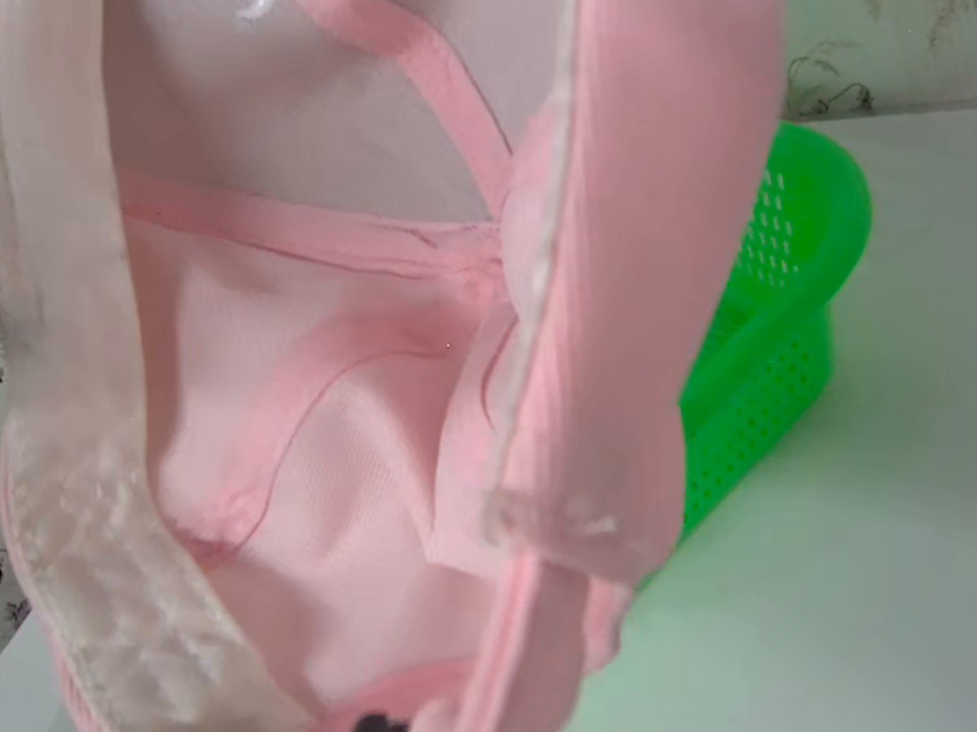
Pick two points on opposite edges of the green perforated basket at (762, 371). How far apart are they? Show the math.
True span ≈ 15.5 cm
Edges: (710, 511), (841, 149)
Span in the image = √((841 - 710)² + (511 - 149)²) = 385 px
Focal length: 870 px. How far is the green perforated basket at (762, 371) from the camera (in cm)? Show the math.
Depth = focal length × true span / span in the image = 870 × 15.5 / 385 = 35.0 cm
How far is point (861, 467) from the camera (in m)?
0.37
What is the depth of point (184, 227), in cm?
19.8
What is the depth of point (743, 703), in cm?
33.7
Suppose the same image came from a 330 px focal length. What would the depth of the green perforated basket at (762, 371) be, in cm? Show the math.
Depth = focal length × true span / span in the image = 330 × 15.5 / 385 = 13.3 cm
